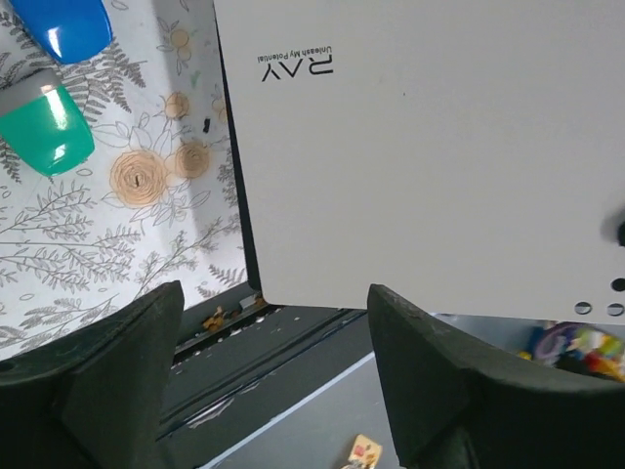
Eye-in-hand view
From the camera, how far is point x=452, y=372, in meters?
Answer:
about 0.079 meters
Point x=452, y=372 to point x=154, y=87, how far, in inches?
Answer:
about 10.6 inches
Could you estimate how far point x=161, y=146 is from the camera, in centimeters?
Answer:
about 28.9 centimeters
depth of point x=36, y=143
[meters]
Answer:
about 0.223 meters
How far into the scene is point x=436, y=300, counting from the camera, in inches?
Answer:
about 9.9 inches
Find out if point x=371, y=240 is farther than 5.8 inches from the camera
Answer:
yes
